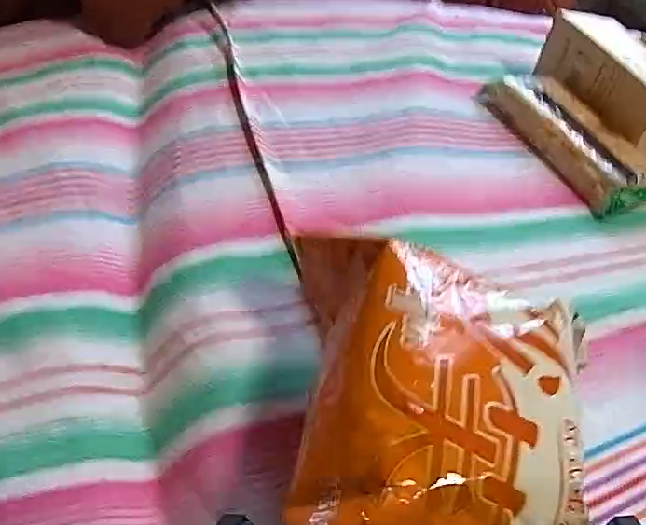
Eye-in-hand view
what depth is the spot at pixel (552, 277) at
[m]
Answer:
around 0.209 metres
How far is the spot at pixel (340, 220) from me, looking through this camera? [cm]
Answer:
around 21.2 centimetres
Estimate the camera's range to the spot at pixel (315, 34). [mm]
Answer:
around 326 millimetres
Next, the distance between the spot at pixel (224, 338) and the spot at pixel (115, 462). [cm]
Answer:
around 4.9 centimetres
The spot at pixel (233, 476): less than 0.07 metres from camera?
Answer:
no
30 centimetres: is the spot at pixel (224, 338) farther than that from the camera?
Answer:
no
